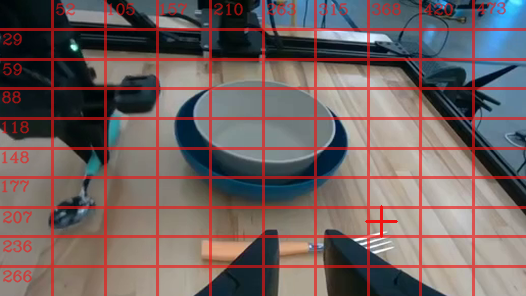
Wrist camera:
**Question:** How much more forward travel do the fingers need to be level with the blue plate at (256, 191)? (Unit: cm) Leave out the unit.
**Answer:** 23.3

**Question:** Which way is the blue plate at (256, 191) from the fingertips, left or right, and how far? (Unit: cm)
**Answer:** 3.1 left

